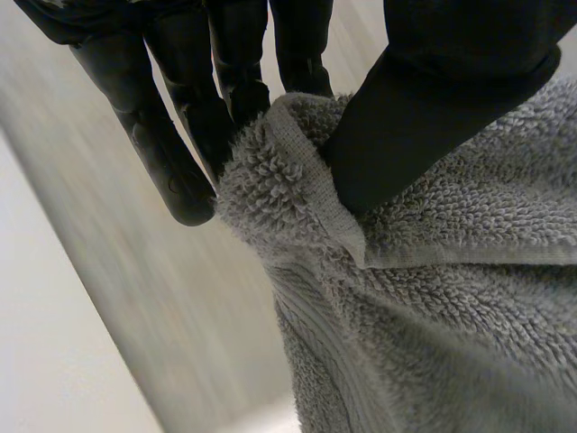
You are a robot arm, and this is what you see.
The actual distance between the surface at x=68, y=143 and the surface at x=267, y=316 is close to 439 millimetres.
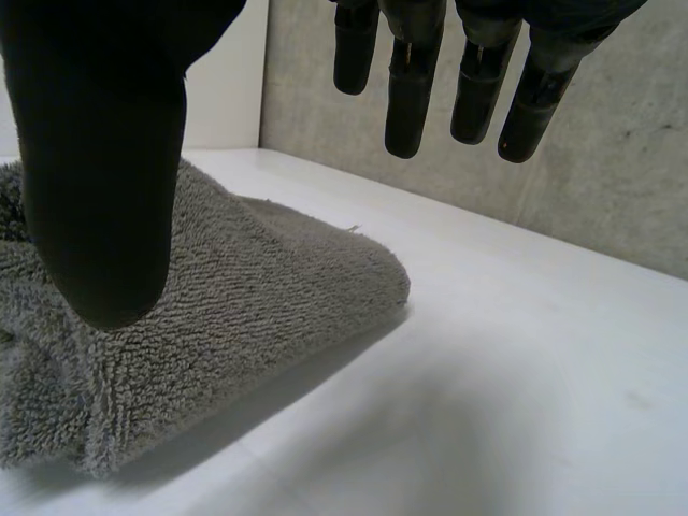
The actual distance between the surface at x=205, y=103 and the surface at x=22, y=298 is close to 730 millimetres.
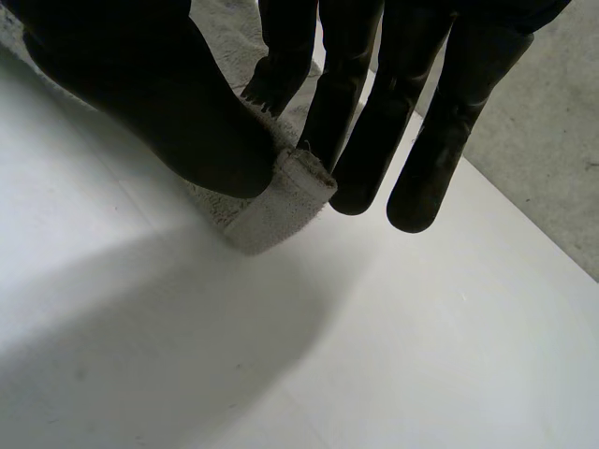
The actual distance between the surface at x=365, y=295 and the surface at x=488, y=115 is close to 463 millimetres.
